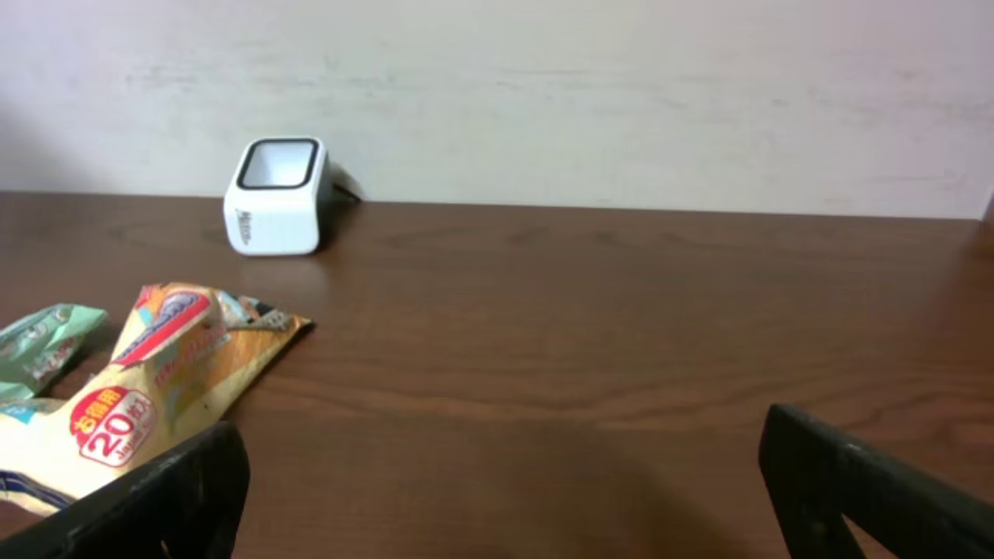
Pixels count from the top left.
Estimate the straight-line distance from the gripper tips to the snack bag located at 202,339. Give it in centimeters. Just the number. -> 27.7
